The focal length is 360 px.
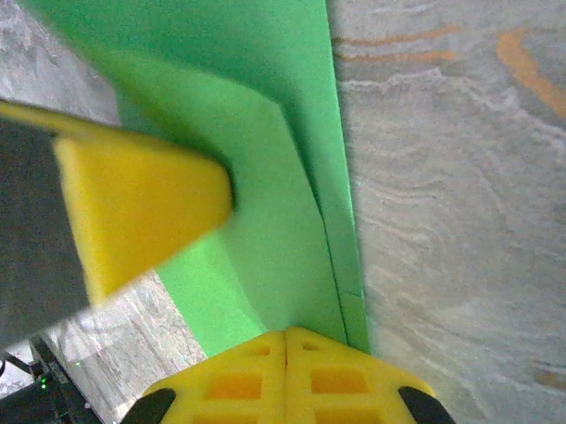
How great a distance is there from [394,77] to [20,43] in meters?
0.22

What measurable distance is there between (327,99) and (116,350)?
0.674ft

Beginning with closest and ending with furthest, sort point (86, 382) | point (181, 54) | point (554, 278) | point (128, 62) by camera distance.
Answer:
point (554, 278) < point (181, 54) < point (128, 62) < point (86, 382)

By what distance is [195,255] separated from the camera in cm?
11.8

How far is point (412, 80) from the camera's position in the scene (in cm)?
5.8

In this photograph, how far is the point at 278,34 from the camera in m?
0.07

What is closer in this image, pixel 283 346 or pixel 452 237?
pixel 452 237

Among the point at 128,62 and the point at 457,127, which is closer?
the point at 457,127

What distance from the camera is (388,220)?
6.7 centimetres

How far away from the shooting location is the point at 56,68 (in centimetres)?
16.9

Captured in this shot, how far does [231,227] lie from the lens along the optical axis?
0.327ft

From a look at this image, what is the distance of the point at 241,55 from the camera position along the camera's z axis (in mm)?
80

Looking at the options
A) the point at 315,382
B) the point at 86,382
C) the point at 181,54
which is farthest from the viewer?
the point at 86,382

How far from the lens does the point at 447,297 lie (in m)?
0.06

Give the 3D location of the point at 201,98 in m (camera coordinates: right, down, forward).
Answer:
(-0.021, -0.030, 0.094)

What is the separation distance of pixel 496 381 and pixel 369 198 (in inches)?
1.48

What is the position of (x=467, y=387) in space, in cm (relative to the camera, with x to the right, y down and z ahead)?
(3.3, 3.1, 6.4)

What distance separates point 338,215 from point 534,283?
3.4cm

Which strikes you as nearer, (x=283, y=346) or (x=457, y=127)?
(x=457, y=127)

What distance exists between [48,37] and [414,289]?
0.19 meters

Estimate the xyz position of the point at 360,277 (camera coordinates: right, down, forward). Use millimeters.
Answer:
(16, 13, 74)

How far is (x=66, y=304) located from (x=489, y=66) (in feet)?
0.28

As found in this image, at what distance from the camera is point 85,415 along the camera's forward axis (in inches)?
12.15
